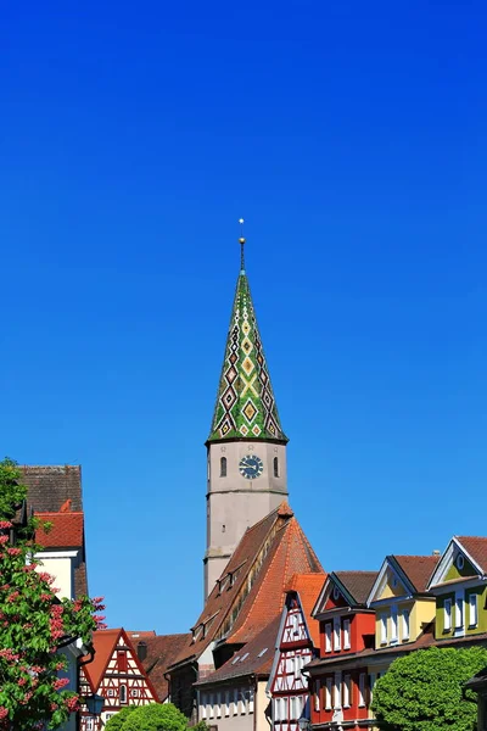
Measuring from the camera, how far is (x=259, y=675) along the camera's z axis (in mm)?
66500

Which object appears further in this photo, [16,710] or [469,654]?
[469,654]

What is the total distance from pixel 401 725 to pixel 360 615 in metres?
12.8

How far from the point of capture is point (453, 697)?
133 feet

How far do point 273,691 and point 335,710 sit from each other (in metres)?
9.06

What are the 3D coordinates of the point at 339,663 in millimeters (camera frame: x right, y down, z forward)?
(3406, 10608, 55062)

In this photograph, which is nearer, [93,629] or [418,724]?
[93,629]

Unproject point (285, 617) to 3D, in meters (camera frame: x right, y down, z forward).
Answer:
(1.75, 10.47, 64.38)

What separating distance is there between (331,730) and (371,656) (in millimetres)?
5010

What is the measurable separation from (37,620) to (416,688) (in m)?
17.6

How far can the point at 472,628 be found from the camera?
146ft

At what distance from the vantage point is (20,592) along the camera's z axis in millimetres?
26328

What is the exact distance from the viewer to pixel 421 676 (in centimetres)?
4125

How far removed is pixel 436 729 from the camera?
40531 mm

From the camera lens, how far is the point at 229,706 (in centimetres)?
7431

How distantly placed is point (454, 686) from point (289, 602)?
23.4 meters

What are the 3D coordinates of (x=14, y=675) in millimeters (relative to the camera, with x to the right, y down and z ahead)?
(-3801, 5132, 25594)

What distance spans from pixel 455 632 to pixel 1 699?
911 inches

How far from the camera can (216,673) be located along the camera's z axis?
78562 mm

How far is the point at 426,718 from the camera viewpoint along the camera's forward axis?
40.8 meters

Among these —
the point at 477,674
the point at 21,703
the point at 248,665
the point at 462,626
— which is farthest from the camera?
the point at 248,665

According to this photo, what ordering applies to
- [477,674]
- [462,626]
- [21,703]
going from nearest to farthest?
1. [21,703]
2. [477,674]
3. [462,626]

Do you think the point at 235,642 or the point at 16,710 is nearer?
the point at 16,710
